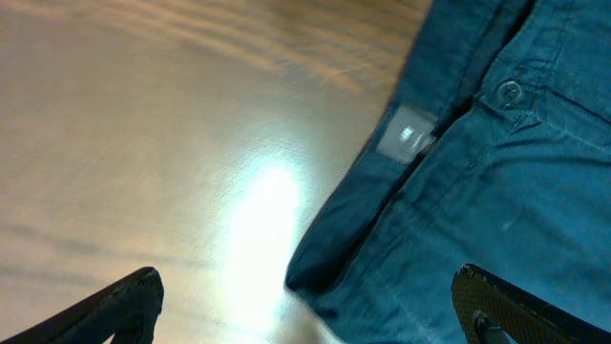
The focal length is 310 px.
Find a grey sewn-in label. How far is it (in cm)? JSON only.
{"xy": [408, 138], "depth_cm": 23.8}
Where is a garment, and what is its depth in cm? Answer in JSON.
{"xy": [495, 204], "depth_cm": 25.2}
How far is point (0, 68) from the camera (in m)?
0.237
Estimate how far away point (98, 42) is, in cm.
22.8
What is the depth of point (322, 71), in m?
0.228
